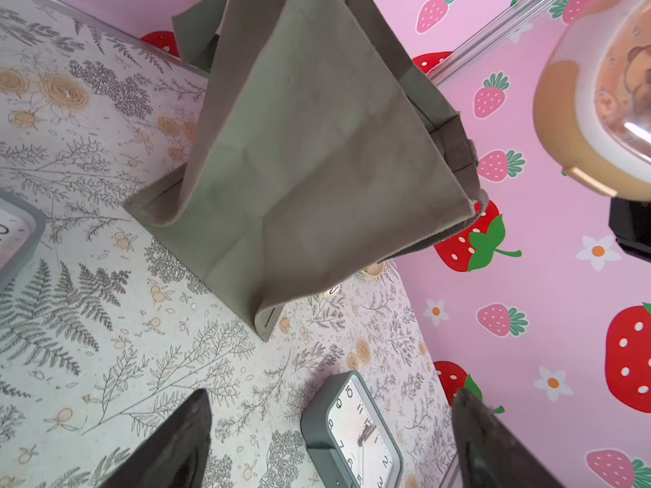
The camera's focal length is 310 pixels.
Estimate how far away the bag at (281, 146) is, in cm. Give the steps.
Real span ≈ 26.6 cm
Edges: (184, 13), (368, 265)
Span in the image = √((368 − 184)² + (265 − 13)²) = 312 px
Depth = focal length × real span / span in the image = 310 × 26.6 / 312 = 26.4 cm
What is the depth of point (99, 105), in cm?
34.9
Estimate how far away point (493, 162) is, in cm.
68.2
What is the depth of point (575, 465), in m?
0.598
